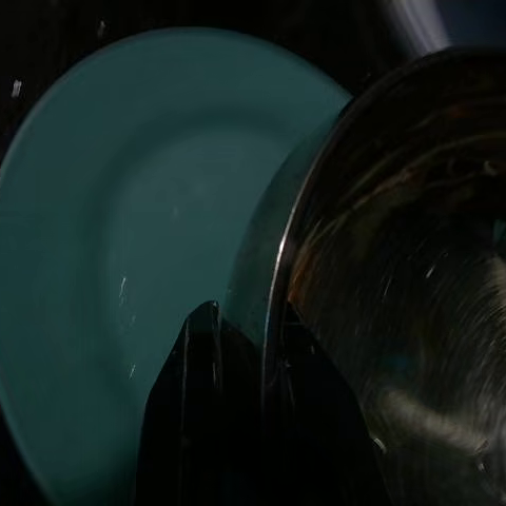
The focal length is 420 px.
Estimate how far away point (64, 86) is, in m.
0.168
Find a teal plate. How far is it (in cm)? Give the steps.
Location: (136, 173)
Edges: (12, 432), (228, 32)
Span in the image = √((228 - 12)² + (432 - 32)²) = 455 px
Physical span ≈ 18.6 cm
Depth = focal length × physical span / span in the image = 420 × 18.6 / 455 = 17.2 cm
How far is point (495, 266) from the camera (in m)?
0.154
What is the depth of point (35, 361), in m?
0.145
